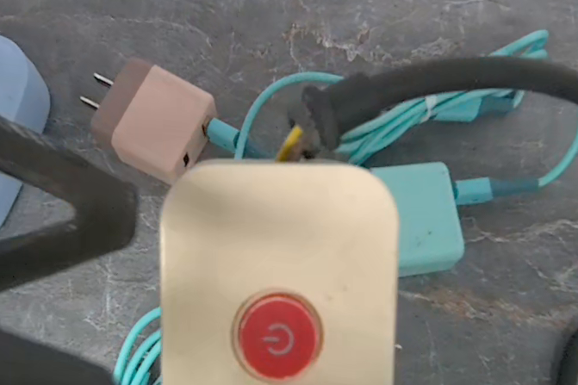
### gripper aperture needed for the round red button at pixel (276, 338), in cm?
Maybe 1.6cm.

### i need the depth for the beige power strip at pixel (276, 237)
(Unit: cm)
Estimated at 11.1cm.

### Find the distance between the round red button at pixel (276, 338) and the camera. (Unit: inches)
About 4.4in from the camera.

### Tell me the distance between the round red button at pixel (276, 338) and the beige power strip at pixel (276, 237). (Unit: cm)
roughly 1.8cm

